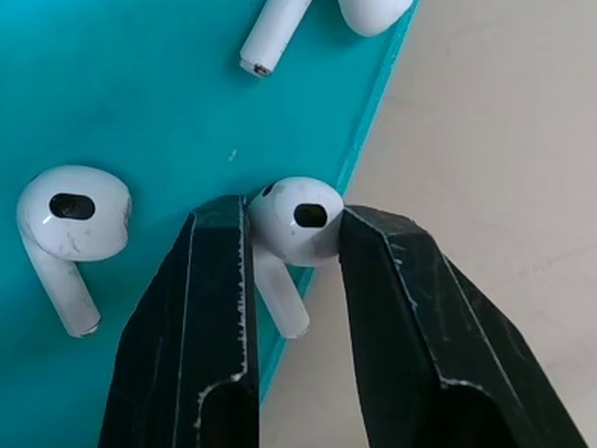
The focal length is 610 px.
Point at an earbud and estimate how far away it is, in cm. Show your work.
Pixel: (73, 208)
Opposite edges: (47, 294), (90, 167)
Size in the image = √((90 - 47)² + (294 - 167)²) = 134 px
True size ≈ 2.2 cm
Depth = focal length × true size / size in the image = 610 × 2.2 / 134 = 10.0 cm
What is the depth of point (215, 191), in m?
0.104
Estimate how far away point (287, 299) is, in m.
0.104
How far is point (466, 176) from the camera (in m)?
0.106
